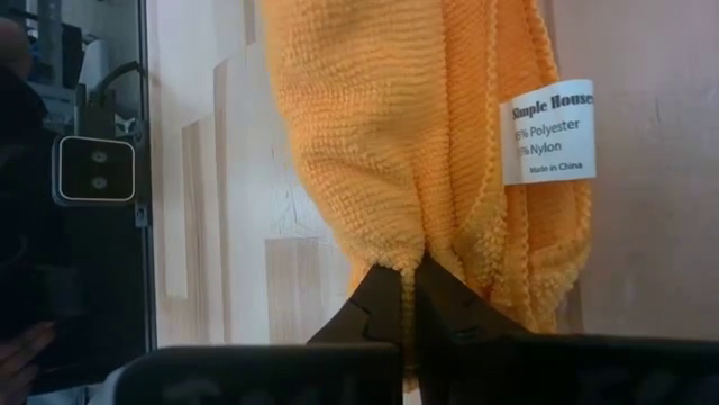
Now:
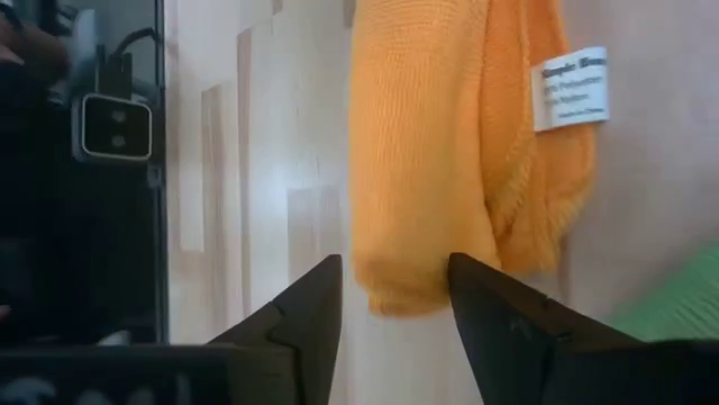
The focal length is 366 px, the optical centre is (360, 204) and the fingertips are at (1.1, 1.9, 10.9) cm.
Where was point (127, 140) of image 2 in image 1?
[108, 181]
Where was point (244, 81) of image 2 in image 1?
[220, 118]
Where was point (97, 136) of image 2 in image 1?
[75, 180]
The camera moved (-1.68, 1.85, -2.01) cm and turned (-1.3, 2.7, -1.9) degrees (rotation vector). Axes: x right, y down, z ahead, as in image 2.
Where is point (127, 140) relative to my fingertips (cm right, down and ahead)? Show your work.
Match in image 1: (108, 181)
Lens distortion: small
With the camera's turn undone = (108, 181) rotated by (1.3, -2.7, 1.9) degrees = (82, 163)
Shift in x = 82 - 127 = -45 px
Pixels from centre = 82 - 360 = -278 px
Depth = (focal length * move right - pixels from centre * move ahead) / shift = (366 * (-1.68) - (-278) * (-2.01)) / (-45) = (-614.88 - 558.78) / (-45) = -1173.66 / (-45) = 26.1 cm
Right of the camera ~ -16.8 cm
Down from the camera ~ -4.6 cm
From the fingertips = (right, down, depth) - fingertips = (-16.8, -4.6, 26.1) - (1.1, 1.9, 10.9) = (-17.9, -6.5, 15.2) cm
Would closing now pinch that exact spot? no
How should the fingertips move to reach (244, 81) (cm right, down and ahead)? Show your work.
Match in image 1: (220, 118)
Lens distortion: small
With the camera's turn undone = (220, 118) rotated by (1.3, -2.7, 1.9) degrees = (202, 102)
Shift in x = 202 - 244 = -42 px
Pixels from centre = 202 - 360 = -158 px
Depth = (focal length * move right - pixels from centre * move ahead) / shift = (366 * (-1.68) - (-158) * (-2.01)) / (-42) = (-614.88 - 317.58) / (-42) = -932.46 / (-42) = 22.2 cm
Right of the camera = (x - centre x) * depth / focal length = (244 - 360) * 22.2 / 366 = -7.0 cm
Down from the camera = (y - centre y) * depth / focal length = (81 - 204) * 22.2 / 366 = -7.5 cm
From the fingertips = (right, down, depth) - fingertips = (-7.0, -7.5, 22.2) - (1.1, 1.9, 10.9) = (-8.1, -9.4, 11.3) cm
Would closing now pinch that exact spot? no
